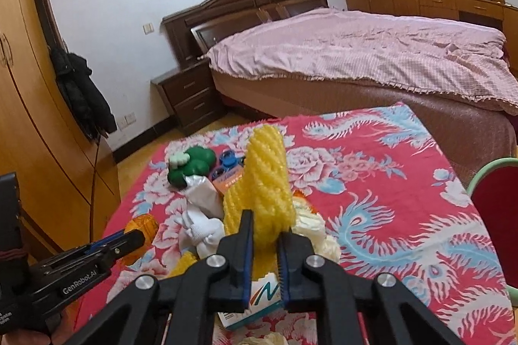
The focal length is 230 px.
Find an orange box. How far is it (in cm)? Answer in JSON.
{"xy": [229, 175], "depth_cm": 29.9}
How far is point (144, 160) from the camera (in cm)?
173.6
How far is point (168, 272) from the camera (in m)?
0.251
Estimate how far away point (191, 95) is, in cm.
172.2
